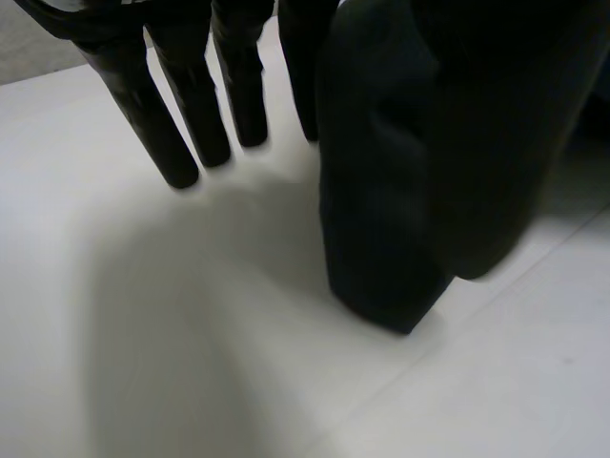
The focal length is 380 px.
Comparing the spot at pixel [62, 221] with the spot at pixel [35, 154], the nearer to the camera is the spot at pixel [62, 221].
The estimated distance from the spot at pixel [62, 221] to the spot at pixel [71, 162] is 0.074 m.
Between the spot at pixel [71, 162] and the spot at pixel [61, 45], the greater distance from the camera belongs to the spot at pixel [61, 45].
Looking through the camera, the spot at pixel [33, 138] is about 0.360 m away.
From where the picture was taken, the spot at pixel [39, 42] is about 0.446 m away.
